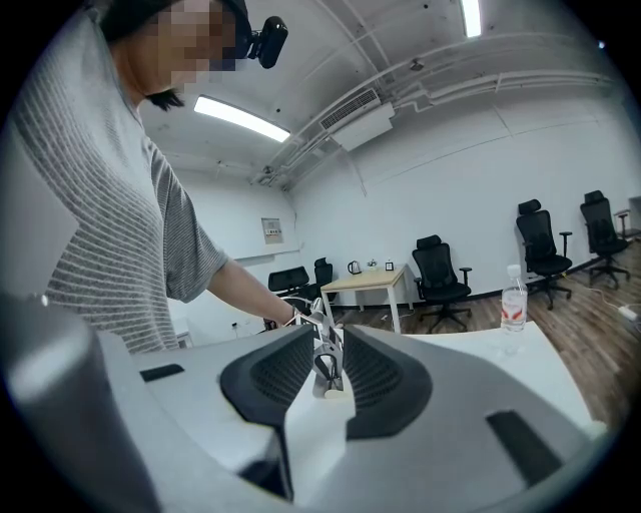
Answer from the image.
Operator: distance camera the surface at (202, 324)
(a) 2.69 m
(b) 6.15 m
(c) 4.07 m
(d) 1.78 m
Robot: (d) 1.78 m
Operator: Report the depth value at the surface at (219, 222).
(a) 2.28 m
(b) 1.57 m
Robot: (a) 2.28 m
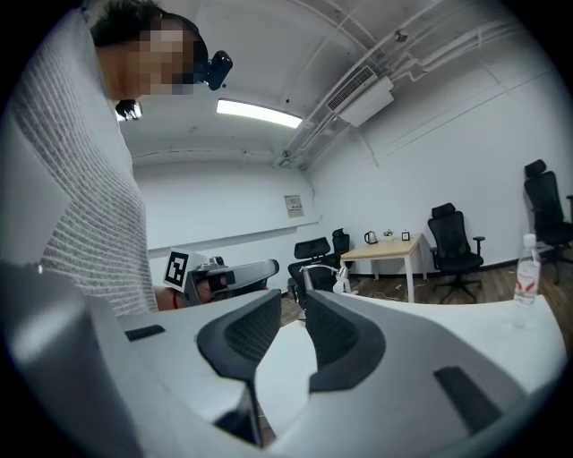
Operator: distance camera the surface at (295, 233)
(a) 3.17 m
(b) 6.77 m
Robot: (a) 3.17 m
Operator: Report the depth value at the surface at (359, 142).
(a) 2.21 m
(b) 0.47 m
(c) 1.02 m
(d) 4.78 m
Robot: (a) 2.21 m
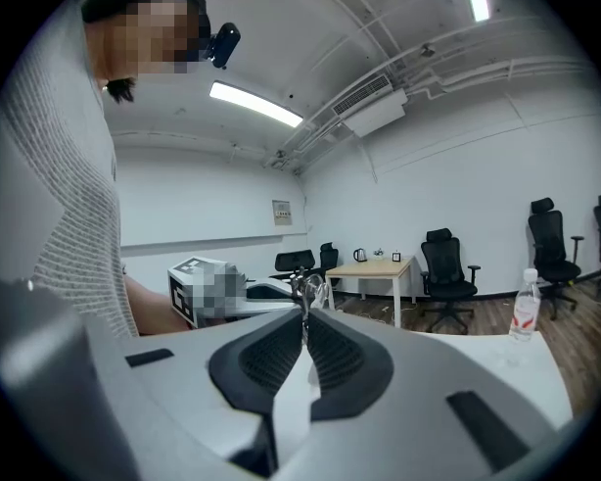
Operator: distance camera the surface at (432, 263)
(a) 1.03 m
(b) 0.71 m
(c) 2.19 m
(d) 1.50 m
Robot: (d) 1.50 m
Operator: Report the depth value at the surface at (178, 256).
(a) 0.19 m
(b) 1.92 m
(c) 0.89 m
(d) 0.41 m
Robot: (b) 1.92 m
